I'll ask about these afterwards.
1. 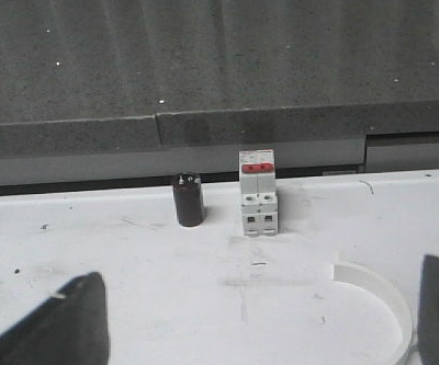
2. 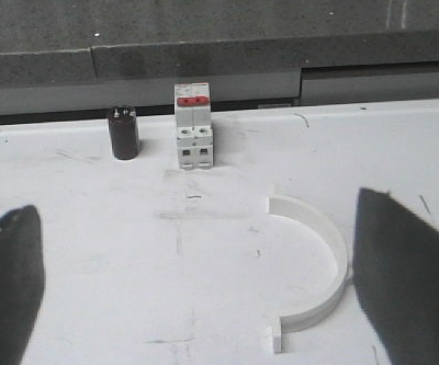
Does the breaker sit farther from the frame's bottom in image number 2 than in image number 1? yes
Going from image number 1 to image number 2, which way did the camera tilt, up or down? down
